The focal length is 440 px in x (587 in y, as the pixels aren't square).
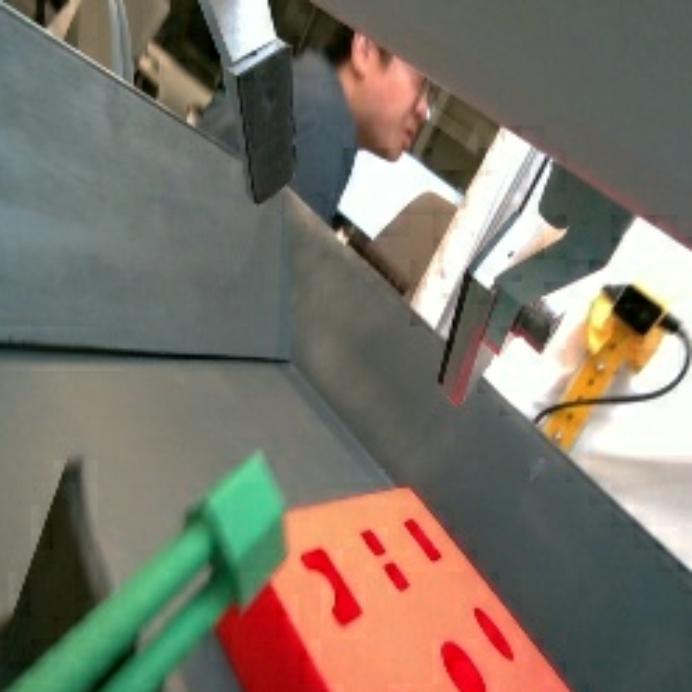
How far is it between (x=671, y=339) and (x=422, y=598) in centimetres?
42.0

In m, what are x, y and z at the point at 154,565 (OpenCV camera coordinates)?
(-0.067, 0.058, 0.150)

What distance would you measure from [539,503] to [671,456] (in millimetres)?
179

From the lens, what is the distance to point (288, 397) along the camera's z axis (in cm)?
54.4

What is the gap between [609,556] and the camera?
46.6 cm

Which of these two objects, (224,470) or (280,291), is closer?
(224,470)

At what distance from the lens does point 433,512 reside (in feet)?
1.741

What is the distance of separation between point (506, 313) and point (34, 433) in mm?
297

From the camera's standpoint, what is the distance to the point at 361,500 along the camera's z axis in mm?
359

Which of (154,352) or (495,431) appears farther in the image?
(495,431)

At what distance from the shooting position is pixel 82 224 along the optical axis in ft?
1.207

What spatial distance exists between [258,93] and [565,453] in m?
0.481

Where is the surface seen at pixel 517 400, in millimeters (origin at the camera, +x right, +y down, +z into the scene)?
(234, 56, 599)

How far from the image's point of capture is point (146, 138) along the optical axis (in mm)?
446

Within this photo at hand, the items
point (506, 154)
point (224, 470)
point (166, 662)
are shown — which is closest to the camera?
point (166, 662)

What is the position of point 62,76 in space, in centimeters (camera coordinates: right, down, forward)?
(-24.8, -17.7, 37.2)

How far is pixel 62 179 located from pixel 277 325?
0.991 feet

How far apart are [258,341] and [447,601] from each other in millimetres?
338

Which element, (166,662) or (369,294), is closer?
(166,662)

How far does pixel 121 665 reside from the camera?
160mm

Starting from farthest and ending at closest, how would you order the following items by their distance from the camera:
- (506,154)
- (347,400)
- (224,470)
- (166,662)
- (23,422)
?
(506,154) → (347,400) → (224,470) → (23,422) → (166,662)

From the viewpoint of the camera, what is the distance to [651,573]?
1.482 ft

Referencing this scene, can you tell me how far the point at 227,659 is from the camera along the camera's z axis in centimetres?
24.9
